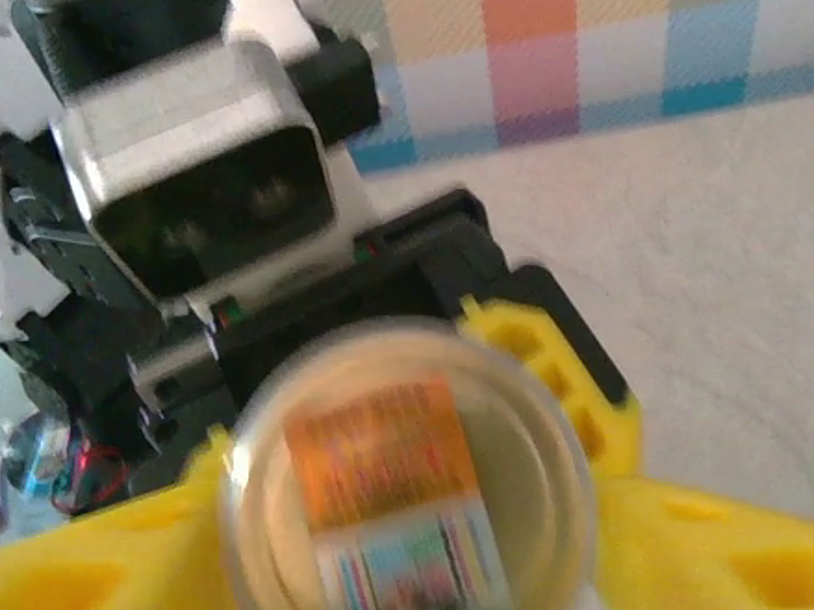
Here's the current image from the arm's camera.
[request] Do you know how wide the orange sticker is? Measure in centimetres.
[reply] Probably around 1.3 cm.
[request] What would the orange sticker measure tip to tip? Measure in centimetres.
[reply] Looks like 1.9 cm.
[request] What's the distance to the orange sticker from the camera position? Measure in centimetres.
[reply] 8.0 cm from the camera.
